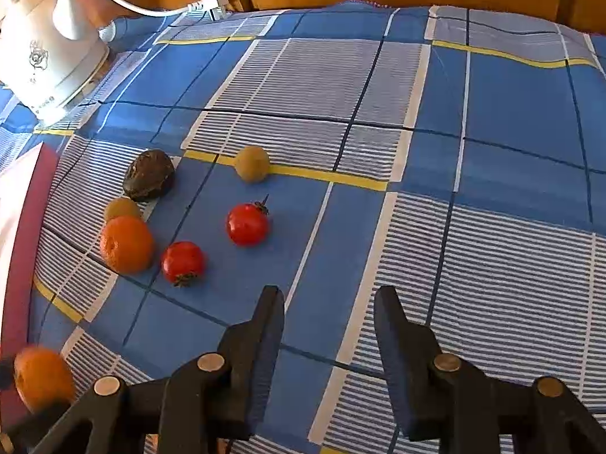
open gripper how much for the tan fruit seen at (251, 162)? Give it in cm.
Answer: 2.4 centimetres.
Where along the depth axis is the tan fruit seen at (251, 162), counting from the camera? Give it in cm.
Answer: 22.7 centimetres.
